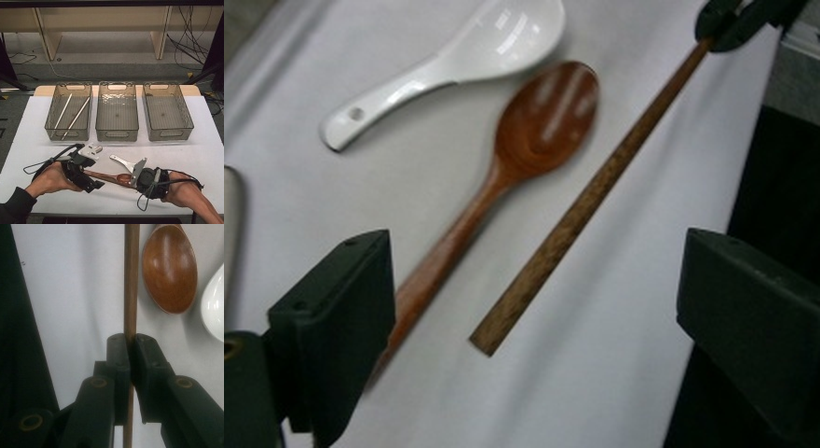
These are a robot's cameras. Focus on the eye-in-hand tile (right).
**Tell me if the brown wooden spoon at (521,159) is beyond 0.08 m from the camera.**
yes

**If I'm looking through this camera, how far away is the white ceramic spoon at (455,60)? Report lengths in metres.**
approx. 0.198 m

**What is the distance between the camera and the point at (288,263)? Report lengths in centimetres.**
approx. 17.4 cm

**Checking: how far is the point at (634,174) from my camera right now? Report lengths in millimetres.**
approx. 208 mm

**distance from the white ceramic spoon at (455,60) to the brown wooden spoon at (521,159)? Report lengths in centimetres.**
approx. 6.1 cm

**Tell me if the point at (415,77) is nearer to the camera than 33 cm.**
yes

